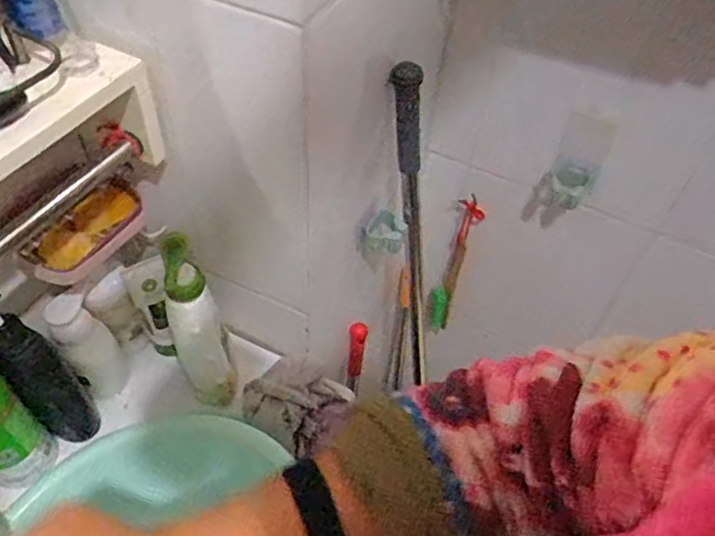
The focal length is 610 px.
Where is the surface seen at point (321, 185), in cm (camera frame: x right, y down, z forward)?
(-4.3, -9.9, 72.5)

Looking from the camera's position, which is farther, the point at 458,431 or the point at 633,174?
the point at 633,174

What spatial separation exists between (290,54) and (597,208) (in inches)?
19.47

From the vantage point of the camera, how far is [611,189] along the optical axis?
744 mm

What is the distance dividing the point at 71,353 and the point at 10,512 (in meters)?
0.164

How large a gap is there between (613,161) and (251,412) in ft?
1.660

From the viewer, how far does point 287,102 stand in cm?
50.3

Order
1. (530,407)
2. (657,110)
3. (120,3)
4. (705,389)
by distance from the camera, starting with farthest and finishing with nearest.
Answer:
(657,110)
(120,3)
(530,407)
(705,389)

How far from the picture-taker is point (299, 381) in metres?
0.662

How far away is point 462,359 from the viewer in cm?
111.2

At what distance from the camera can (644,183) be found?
28.57 inches

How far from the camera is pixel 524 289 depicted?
3.206 ft

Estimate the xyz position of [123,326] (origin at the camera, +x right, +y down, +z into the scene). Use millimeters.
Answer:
(-261, 65, 679)

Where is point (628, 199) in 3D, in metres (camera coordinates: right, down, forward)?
(0.334, -0.084, 0.750)

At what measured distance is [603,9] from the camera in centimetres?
60.8

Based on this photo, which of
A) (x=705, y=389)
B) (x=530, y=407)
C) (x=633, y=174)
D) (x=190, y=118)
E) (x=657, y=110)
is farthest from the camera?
(x=633, y=174)

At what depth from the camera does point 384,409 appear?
36.8 centimetres

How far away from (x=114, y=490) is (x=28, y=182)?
1.098 ft

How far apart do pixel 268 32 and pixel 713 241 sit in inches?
23.50

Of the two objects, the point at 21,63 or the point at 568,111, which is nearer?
the point at 21,63

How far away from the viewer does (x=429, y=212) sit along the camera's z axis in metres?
0.922

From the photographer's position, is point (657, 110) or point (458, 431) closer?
point (458, 431)

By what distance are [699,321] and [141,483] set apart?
73.8 cm
